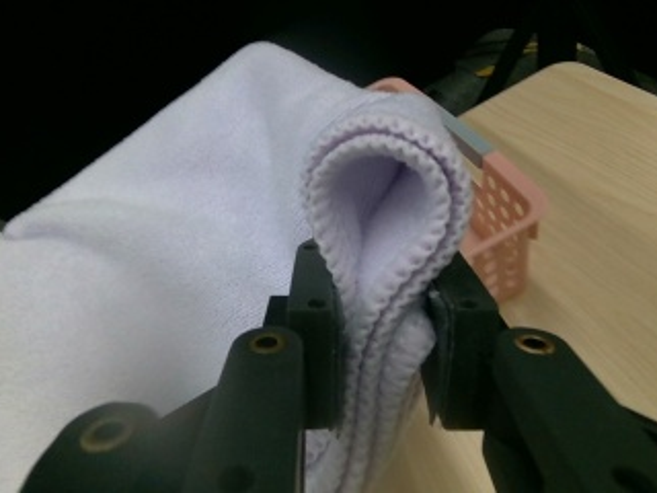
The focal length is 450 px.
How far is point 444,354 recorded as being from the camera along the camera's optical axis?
7.7cm

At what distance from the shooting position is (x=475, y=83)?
147.1 centimetres

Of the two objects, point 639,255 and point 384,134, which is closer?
point 384,134

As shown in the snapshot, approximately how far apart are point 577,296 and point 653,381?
0.066 m

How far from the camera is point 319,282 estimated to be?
0.274 ft

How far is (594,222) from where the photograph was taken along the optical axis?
327 mm

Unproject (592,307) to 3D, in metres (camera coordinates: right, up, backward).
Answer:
(0.173, -0.040, -0.289)

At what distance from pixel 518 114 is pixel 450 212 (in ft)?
1.329

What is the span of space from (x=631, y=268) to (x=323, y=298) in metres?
0.300

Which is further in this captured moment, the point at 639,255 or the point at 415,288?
the point at 639,255

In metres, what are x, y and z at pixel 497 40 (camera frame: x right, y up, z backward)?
(0.597, 0.727, -1.552)

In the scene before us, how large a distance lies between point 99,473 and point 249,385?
1.9 centimetres

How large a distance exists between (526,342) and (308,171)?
0.151 ft

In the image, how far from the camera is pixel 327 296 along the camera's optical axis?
0.079 m

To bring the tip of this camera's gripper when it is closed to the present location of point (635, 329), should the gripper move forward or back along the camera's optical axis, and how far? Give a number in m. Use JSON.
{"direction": "forward", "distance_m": 0.159}

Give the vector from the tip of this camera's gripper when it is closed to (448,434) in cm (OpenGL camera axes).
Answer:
(6.4, -10.9, -16.0)

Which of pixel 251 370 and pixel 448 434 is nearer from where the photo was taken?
pixel 251 370

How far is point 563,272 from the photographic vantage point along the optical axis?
1.025 feet

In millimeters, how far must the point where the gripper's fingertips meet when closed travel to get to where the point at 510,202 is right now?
201

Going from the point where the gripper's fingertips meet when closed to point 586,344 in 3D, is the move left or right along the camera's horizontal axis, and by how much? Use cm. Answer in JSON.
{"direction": "right", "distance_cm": 15.2}

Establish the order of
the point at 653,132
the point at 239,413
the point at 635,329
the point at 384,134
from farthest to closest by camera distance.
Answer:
the point at 653,132 > the point at 635,329 > the point at 384,134 > the point at 239,413

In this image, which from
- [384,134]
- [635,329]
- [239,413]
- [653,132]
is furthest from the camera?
[653,132]

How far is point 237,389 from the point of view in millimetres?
59

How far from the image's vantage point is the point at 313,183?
80mm

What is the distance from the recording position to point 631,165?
13.65 inches

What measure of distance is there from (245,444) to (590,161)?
1.303 feet

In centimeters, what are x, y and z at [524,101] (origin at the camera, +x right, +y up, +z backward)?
(19.4, 14.3, -43.7)
